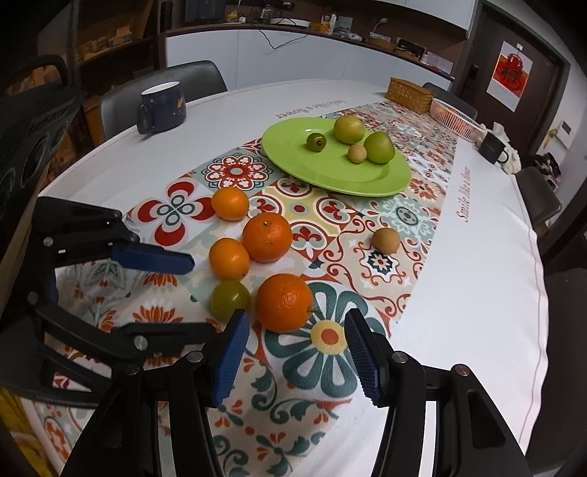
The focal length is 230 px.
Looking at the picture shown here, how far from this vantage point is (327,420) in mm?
125

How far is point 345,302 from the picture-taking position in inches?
7.09

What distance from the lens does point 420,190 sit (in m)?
0.299

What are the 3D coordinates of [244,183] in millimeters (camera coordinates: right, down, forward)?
(-62, -81, 252)

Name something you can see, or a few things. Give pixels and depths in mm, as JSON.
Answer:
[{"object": "large orange", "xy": [284, 303], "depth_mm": 138}, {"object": "blue mug", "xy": [161, 106], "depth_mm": 284}]

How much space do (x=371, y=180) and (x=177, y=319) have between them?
270 millimetres

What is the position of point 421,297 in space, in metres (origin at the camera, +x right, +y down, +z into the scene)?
(0.120, 0.043, 0.192)

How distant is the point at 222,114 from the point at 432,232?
0.433 meters

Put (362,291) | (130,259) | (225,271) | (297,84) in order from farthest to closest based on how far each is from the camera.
(297,84) → (362,291) → (225,271) → (130,259)

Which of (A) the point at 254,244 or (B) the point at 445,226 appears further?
(B) the point at 445,226

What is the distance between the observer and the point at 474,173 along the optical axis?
41.7 centimetres

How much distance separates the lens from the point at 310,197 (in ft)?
0.819

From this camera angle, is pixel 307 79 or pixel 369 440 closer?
pixel 369 440

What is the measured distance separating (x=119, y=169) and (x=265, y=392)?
362mm

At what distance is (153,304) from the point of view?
6.14 inches

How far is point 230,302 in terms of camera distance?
0.479 feet

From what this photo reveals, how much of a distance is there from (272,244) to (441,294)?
177mm

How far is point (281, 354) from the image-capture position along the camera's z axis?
5.92 inches
